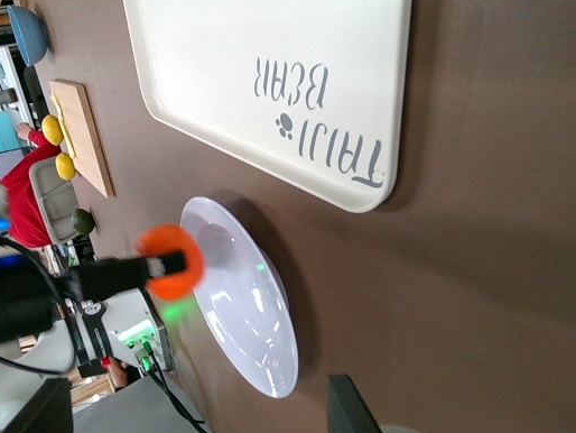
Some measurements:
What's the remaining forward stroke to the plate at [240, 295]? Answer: 32.1 cm
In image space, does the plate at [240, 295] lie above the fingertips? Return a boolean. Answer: True
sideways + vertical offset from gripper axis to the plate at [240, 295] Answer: Right: 2.7 cm, down: 5.9 cm
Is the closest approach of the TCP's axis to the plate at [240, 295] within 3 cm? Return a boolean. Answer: False
